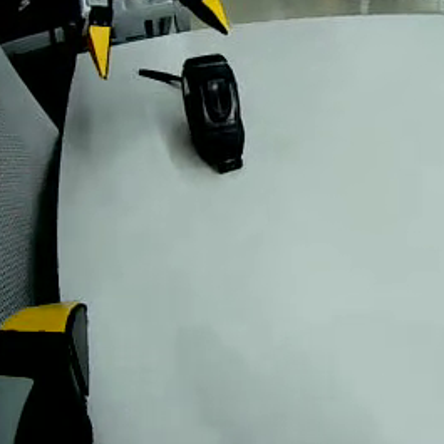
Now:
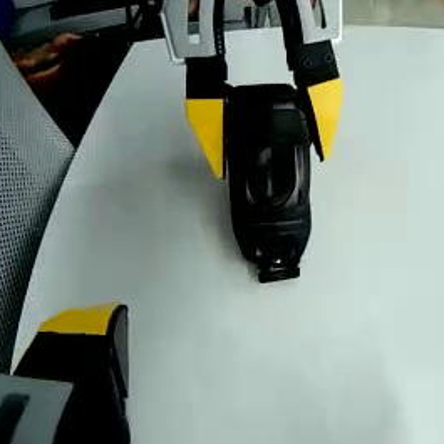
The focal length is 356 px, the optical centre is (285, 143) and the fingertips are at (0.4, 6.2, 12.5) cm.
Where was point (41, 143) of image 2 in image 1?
[37, 128]
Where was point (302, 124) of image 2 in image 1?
[231, 81]
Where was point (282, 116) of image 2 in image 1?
[219, 67]
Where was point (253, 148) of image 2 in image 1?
[205, 83]
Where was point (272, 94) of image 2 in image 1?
[211, 59]
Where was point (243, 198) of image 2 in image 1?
[200, 119]
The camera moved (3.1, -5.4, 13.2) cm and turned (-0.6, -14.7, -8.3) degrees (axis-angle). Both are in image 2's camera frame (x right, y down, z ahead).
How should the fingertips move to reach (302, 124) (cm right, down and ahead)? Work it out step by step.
Match in image 1: (231, 81)
Lens distortion: too large to triangulate
Estimated depth ≈ 18.6 cm
Right of the camera = (x - centre x) * depth / focal length = (302 - 285) * 18.6 / 356 = 0.9 cm
Down from the camera = (y - centre y) * depth / focal length = (124 - 143) * 18.6 / 356 = -1.0 cm
From the fingertips = (right, down, depth) - fingertips = (0.9, -1.0, 18.6) - (0.4, 6.2, 12.5) = (0.5, -7.2, 6.1) cm
Between the fingers? no
